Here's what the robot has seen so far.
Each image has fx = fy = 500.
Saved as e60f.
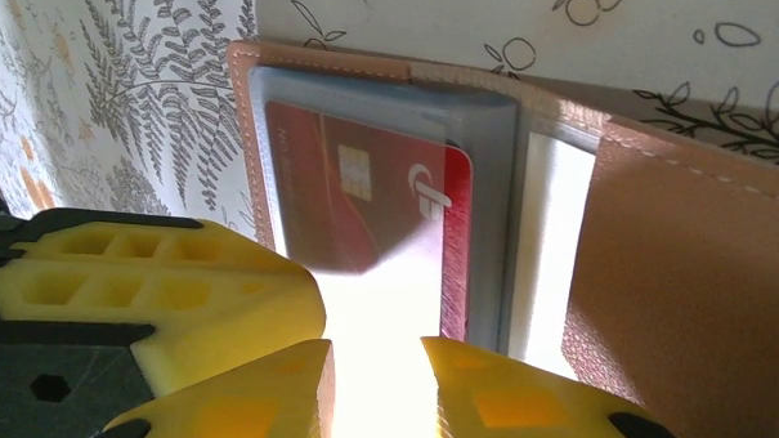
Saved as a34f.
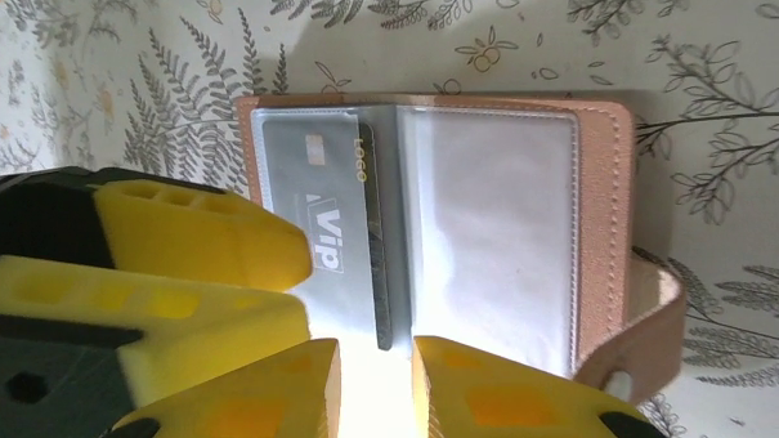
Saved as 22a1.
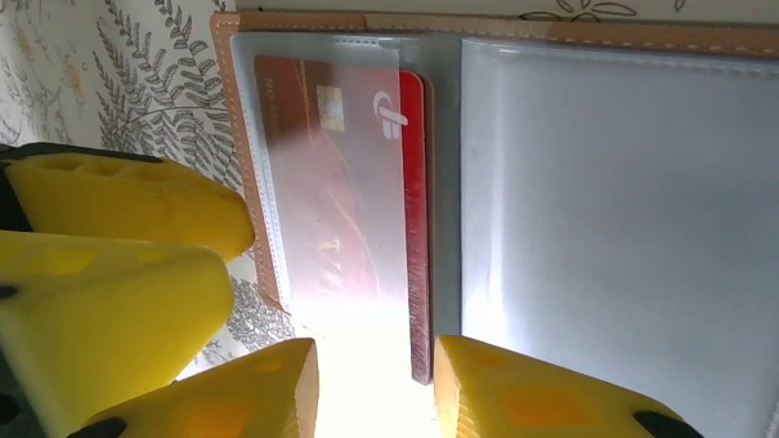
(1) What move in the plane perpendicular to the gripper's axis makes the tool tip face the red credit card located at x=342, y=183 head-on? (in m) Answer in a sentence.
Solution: Move 0.008 meters left and 0.014 meters up to align with the red credit card located at x=342, y=183.
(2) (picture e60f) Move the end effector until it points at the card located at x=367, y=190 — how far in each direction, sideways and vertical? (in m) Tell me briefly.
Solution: 0.002 meters left and 0.023 meters up, then it's aligned.
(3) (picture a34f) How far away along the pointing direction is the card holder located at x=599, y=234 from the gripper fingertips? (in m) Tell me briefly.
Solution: The card holder located at x=599, y=234: 0.039 meters.
